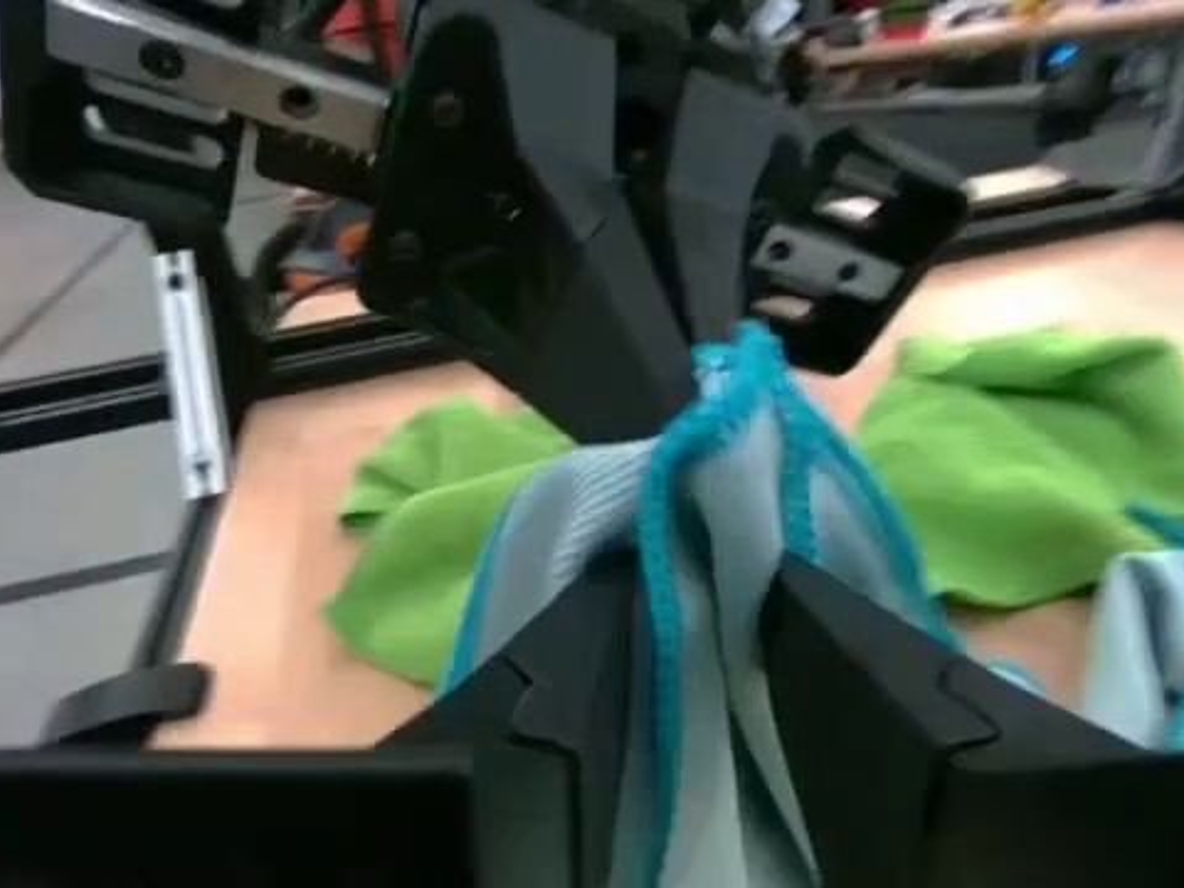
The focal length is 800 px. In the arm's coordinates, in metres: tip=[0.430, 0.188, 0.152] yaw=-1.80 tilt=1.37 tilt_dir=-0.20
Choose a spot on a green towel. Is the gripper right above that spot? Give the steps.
Green towel: at (1032, 430)
Going straight down, the gripper lands: below the picture
Error right in the picture ≈ 0.153 m
Error up in the picture ≈ 0.215 m
Picture right, in the arm's axes = (cos(yaw), sin(yaw)) = (cos(-1.80), sin(-1.80)) = (-0.227, -0.974)
Picture up, in the arm's axes = (-sin(yaw), cos(yaw)) = (0.974, -0.227)
Move = error right × picture right + error up × picture up = 0.153 × (-0.227, -0.974) + 0.215 × (0.974, -0.227) = (0.175, -0.198) m
Goal = tip + move = (0.430, 0.188) + (0.175, -0.198) = (0.605, -0.010) m
Length of the move = √(0.175² + (-0.198)²) = 0.264 m
Lined up (within 0.02 m)? 0.264 ≥ 0.02, so no
